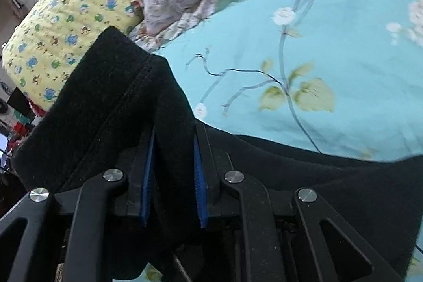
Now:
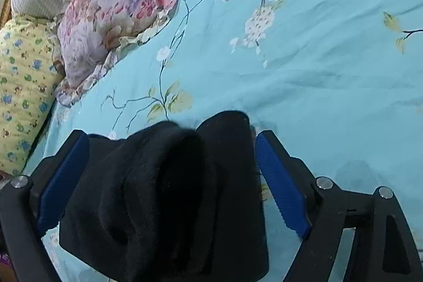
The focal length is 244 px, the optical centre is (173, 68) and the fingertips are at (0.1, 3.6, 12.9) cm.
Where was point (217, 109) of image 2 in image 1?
[377, 130]
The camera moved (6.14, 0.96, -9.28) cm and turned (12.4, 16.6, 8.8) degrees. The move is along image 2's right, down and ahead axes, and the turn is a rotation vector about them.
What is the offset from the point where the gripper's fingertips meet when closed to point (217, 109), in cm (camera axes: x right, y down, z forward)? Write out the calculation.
In image 1: (377, 130)
Lens distortion: too large to triangulate
Depth: about 23.8 cm
Right of the camera = (x - centre x) * depth / focal length = (217 - 173) * 23.8 / 244 = 4.3 cm
Down from the camera = (y - centre y) * depth / focal length = (109 - 68) * 23.8 / 244 = 4.0 cm
Offset = (right, down, depth) - fingertips = (4.3, 4.0, 23.8) - (0.1, 3.6, 12.9) = (4.2, 0.4, 10.9) cm
Would closing now pinch that exact spot? no
